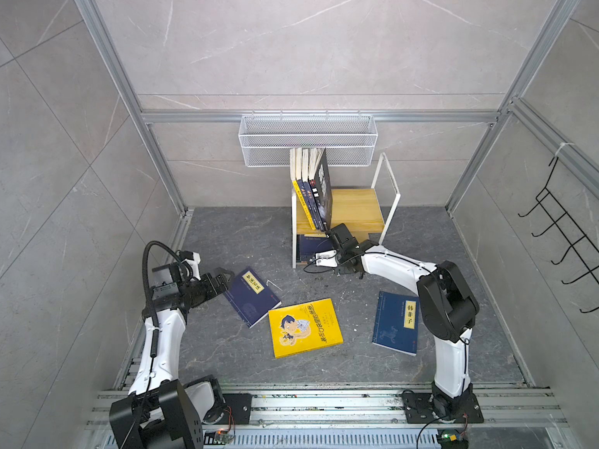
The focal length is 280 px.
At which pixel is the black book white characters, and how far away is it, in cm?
(319, 182), 80.2 cm
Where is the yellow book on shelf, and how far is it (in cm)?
(292, 153), 80.2 cm
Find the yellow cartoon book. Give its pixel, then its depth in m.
(295, 330), 0.874 m
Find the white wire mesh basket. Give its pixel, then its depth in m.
(260, 140), 0.913 m
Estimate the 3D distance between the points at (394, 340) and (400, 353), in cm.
3.9
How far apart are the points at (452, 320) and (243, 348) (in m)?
0.597
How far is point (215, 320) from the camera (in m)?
0.910
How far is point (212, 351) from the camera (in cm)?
85.2
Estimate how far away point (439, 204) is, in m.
1.275
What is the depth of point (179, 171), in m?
1.129
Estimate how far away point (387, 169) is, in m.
0.840
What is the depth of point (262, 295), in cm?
95.6
